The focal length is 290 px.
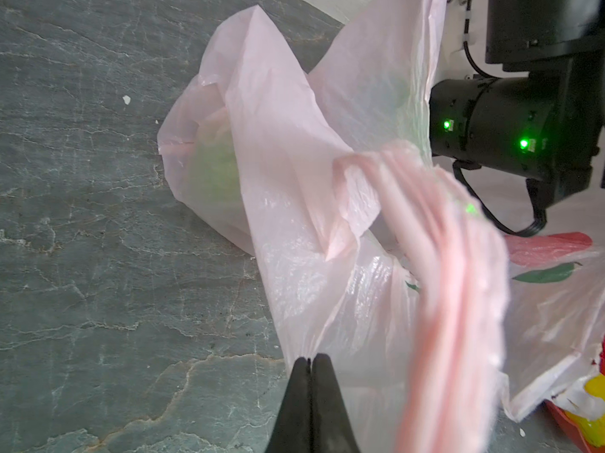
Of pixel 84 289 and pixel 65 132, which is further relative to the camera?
pixel 65 132

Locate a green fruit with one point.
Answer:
(214, 170)

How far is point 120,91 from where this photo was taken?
0.29 meters

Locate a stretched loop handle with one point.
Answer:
(448,280)

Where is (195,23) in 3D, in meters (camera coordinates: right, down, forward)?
(-0.136, -0.244, 0.360)

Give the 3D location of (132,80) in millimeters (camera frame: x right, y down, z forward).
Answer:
(-175, -142, 296)

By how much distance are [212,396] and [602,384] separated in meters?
0.41

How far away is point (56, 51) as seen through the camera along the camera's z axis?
10.86 inches

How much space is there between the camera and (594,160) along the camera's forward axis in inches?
5.99

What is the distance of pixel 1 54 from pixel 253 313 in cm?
30.9

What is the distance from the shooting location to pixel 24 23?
27.4 centimetres

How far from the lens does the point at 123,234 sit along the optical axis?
241 mm

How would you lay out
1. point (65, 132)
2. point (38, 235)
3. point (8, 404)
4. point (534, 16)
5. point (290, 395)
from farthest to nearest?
point (65, 132), point (38, 235), point (8, 404), point (534, 16), point (290, 395)

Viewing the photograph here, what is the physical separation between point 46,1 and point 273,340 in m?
0.39

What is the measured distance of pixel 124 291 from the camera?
0.23 meters

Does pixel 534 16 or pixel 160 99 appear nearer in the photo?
pixel 534 16

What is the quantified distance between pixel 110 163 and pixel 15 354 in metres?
0.14

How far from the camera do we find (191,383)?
0.22 m

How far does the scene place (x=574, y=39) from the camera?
0.418ft
